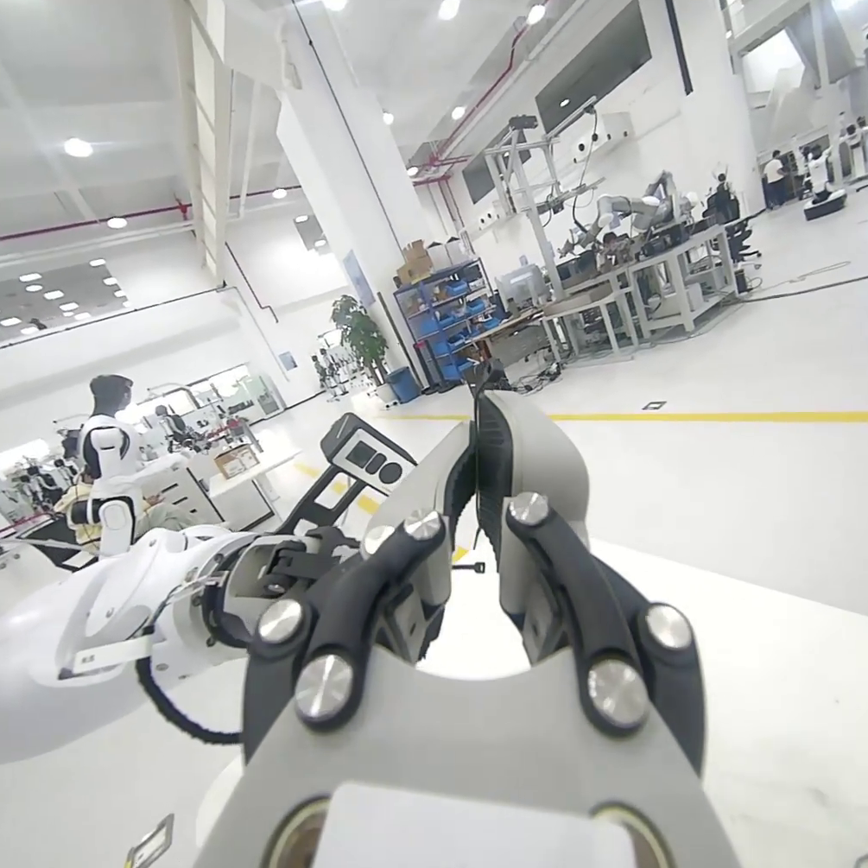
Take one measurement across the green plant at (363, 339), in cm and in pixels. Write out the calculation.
True size ≈ 112.2 cm
Endpoints: (334, 304), (384, 364)
Size in the image = √((384 - 334)² + (364 - 304)²) = 78 px
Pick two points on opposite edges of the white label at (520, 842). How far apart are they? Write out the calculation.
True size ≈ 3.8 cm
Endpoints: (319, 842), (630, 842)
Size in the image = 630 - 319 = 311 px
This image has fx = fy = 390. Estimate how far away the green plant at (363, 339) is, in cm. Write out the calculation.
Distance from the camera = focal length × true size / size in the image = 390 × 112.2 / 78 = 561.0 cm
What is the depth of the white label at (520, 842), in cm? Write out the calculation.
Distance from the camera = focal length × true size / size in the image = 390 × 3.8 / 311 = 4.8 cm
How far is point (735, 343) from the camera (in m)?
3.03
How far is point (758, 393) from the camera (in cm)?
221.8
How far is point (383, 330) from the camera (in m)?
5.58
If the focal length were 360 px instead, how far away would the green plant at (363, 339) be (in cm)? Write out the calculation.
Distance from the camera = focal length × true size / size in the image = 360 × 112.2 / 78 = 517.8 cm
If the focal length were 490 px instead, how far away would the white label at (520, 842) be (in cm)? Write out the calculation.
Distance from the camera = focal length × true size / size in the image = 490 × 3.8 / 311 = 6.0 cm
